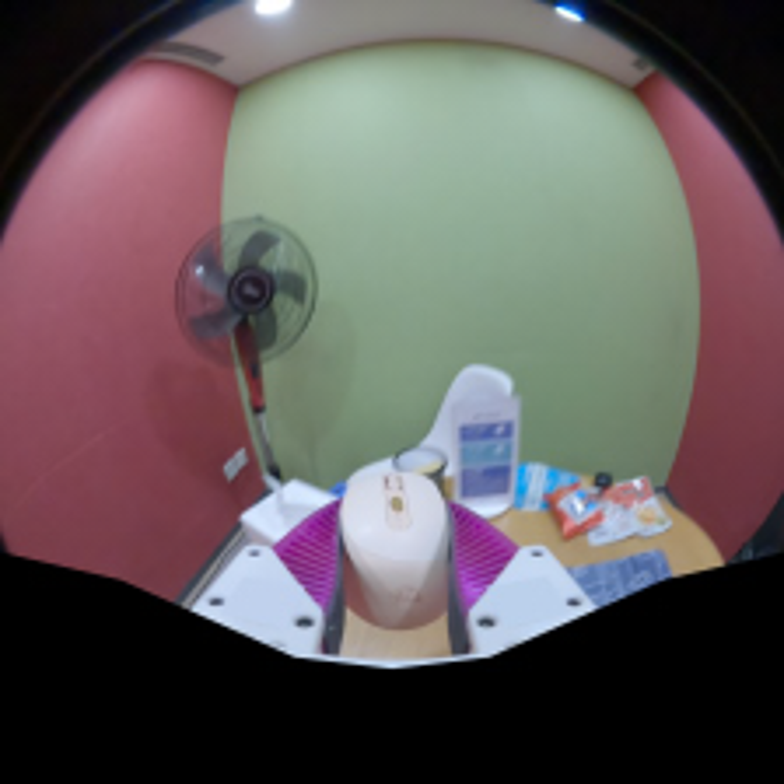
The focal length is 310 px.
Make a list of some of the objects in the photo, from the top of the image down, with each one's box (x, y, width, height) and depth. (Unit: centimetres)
- black standing fan: [175, 217, 143, 269]; 73.2 cm
- white chair: [350, 364, 164, 116]; 97.6 cm
- white wall socket: [224, 448, 24, 35]; 139.4 cm
- blue snack packet: [514, 462, 67, 49]; 54.3 cm
- small black object: [595, 472, 17, 18]; 47.7 cm
- red snack packet: [606, 476, 48, 32]; 42.3 cm
- white tissue box: [242, 480, 94, 66]; 36.7 cm
- red snack packet: [546, 483, 60, 56]; 40.8 cm
- white snack packet: [588, 500, 52, 46]; 37.3 cm

